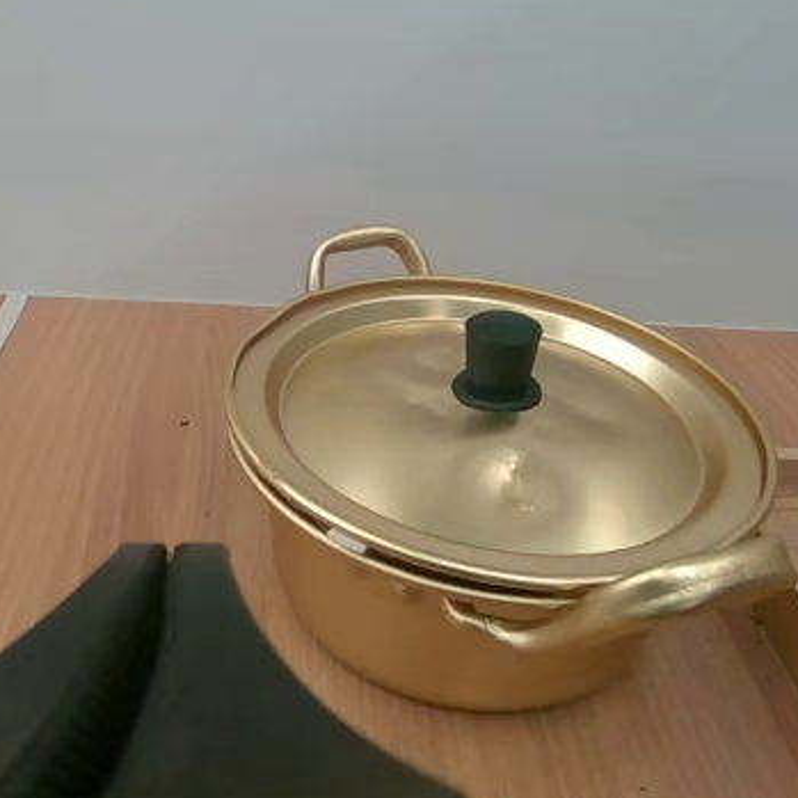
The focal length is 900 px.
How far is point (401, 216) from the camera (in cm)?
47.1
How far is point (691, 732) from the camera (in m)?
0.268
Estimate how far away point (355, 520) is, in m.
0.236
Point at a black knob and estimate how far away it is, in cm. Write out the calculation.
Position in the image: (499, 357)
Edges: (495, 412), (499, 310)
Apparent span = √((499 − 495)² + (412 − 310)²) = 102 px
True span ≈ 3.2 cm
Depth = focal length × true span ÷ apparent span = 900 × 3.2 ÷ 102 = 28.2 cm
